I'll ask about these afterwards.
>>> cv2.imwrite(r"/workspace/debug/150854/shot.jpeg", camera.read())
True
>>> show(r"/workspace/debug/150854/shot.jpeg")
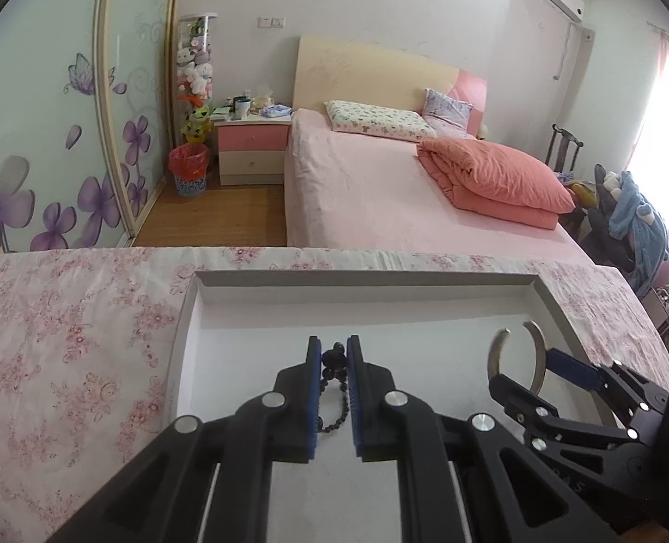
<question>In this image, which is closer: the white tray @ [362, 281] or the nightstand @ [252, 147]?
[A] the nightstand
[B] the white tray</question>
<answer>B</answer>
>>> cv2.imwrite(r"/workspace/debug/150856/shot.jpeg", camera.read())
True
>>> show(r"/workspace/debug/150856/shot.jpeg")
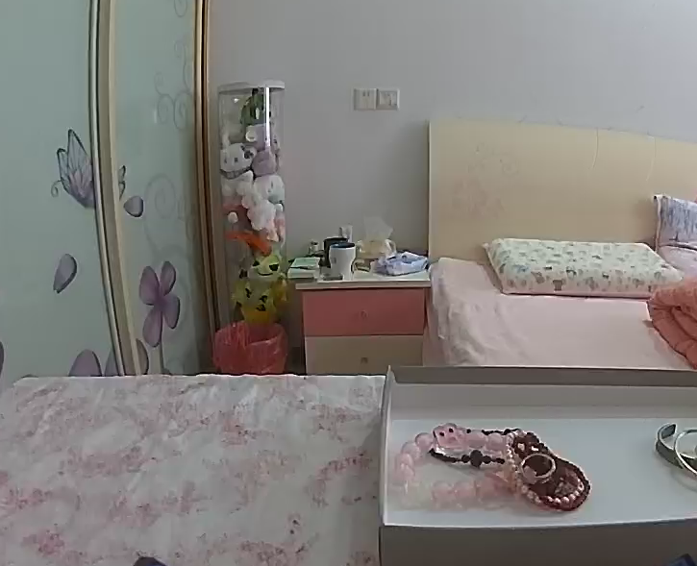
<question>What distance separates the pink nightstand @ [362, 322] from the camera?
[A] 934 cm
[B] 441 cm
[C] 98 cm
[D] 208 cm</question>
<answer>D</answer>
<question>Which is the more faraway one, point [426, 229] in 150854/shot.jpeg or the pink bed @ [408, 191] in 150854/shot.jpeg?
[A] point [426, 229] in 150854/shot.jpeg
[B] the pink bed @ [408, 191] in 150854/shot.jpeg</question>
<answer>B</answer>
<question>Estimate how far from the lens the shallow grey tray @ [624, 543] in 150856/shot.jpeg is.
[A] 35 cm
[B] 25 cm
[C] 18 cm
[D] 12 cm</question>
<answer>B</answer>
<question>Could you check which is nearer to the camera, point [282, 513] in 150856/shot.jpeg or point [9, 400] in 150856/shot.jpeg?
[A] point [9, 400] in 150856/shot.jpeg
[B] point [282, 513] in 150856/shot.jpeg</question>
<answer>B</answer>
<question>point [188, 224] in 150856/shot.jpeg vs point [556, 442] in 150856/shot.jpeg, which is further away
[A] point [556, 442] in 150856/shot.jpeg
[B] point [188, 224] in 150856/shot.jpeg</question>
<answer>B</answer>
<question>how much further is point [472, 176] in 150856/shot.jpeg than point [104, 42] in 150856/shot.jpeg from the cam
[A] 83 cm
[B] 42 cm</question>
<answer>A</answer>
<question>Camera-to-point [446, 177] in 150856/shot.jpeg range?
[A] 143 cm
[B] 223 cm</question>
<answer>B</answer>
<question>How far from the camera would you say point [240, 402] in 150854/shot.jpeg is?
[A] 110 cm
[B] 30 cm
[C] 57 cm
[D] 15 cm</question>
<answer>D</answer>
